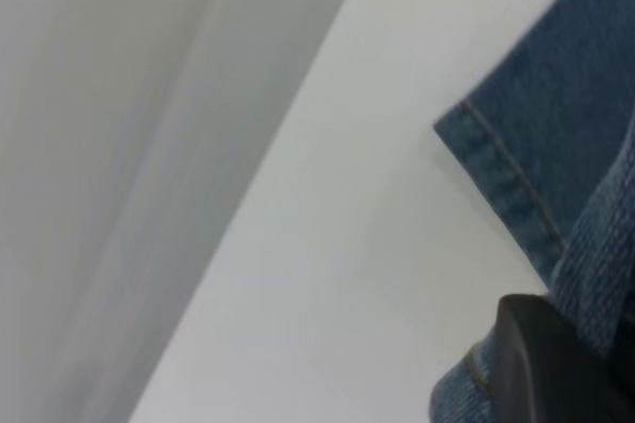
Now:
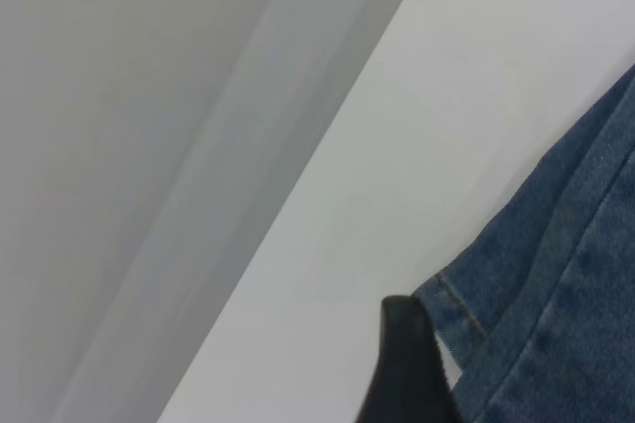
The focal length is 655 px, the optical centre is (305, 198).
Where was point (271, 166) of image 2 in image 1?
[278, 23]
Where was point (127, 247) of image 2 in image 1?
[128, 126]
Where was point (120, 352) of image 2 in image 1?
[132, 237]
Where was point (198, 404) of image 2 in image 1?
[217, 279]
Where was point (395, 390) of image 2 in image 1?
on the gripper
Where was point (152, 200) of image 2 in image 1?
[151, 73]
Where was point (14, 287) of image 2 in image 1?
[13, 173]
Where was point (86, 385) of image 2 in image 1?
[100, 273]
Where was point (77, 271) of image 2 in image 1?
[79, 154]
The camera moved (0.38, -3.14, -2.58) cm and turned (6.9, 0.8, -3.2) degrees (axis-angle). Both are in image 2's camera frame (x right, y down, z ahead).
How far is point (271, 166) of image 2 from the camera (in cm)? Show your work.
Match in image 1: (278, 23)
Lens distortion: small
With the camera's turn undone = (278, 23) rotated by (-6.9, -0.8, 3.2) degrees = (277, 104)
Shift in y = 104 - 166 = -62 px
Pixels from centre = 104 - 198 = -94 px
Depth = (focal length × move down - pixels from centre × move ahead) / shift = (655 × (-3.14) - (-94) × (-2.58)) / (-62) = (-2056.7 - 242.52) / (-62) = -2299.22 / (-62) = 37.1 cm
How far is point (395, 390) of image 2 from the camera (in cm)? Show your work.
Match in image 1: it moves with the camera, so can't triangulate
Depth ≈ 9.2 cm
